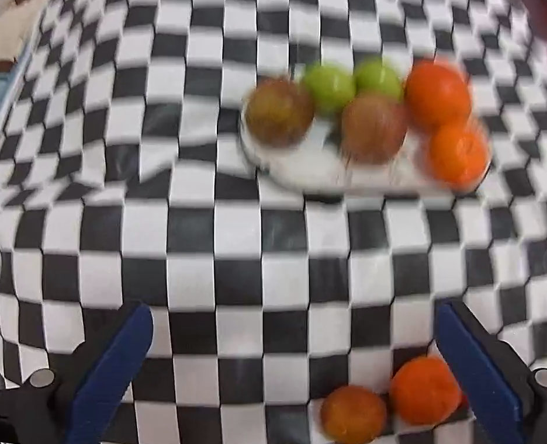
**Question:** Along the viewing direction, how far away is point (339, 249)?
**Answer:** 30.4 centimeters

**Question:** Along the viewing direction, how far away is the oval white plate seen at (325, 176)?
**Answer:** 33.4 centimeters

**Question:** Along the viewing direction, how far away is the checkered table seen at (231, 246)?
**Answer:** 29.1 centimeters

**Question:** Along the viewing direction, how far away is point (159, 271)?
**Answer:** 27.9 centimeters

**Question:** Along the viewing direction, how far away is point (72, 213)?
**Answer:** 27.7 centimeters

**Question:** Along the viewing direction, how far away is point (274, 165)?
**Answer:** 33.0 centimeters

